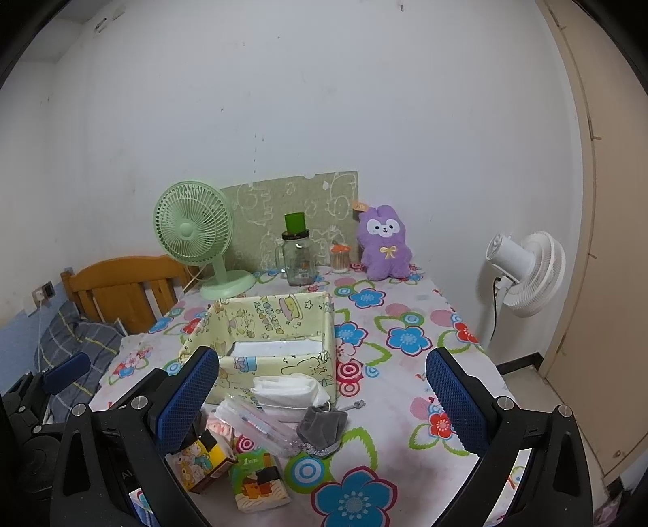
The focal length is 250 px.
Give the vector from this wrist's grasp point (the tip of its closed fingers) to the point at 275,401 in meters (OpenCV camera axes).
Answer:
(-0.051, 0.096, 0.111)

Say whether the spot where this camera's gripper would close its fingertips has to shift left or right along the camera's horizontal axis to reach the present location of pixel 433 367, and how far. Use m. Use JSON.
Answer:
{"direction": "right", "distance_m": 0.049}

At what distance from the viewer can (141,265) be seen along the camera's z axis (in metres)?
0.755

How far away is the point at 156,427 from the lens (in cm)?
5.4

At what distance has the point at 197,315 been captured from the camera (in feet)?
1.831

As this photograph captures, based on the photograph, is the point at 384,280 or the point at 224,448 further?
the point at 384,280

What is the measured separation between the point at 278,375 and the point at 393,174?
2.091 feet

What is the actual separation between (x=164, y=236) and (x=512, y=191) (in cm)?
111.0

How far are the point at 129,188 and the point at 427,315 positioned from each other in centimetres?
102.4

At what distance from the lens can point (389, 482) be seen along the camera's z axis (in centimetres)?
18.6

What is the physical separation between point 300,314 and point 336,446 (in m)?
0.226

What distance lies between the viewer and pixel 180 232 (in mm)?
507

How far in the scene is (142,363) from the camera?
387mm

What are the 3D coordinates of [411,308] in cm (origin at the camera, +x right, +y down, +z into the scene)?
(18.6, 6.5, 49.5)

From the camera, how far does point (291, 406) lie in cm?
24.3

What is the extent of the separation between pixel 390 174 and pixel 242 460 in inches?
29.22

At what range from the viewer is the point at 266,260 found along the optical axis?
0.784 m

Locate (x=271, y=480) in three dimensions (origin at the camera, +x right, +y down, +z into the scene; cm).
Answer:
(-5.0, 20.0, 18.2)

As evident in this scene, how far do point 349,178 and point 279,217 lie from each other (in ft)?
0.788

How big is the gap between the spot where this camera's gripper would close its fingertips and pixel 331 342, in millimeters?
165

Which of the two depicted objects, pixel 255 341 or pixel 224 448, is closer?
pixel 224 448

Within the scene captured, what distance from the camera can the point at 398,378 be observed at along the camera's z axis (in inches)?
12.86

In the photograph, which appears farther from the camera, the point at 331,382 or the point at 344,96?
the point at 344,96

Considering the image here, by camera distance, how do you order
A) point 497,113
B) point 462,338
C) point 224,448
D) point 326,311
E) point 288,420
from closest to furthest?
point 224,448 → point 288,420 → point 326,311 → point 462,338 → point 497,113

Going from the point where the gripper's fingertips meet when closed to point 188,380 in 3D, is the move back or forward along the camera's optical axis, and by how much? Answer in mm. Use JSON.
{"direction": "back", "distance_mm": 52}

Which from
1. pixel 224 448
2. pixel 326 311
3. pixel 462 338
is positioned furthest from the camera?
pixel 462 338

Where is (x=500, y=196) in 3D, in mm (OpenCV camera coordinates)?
(623, -285, 675)
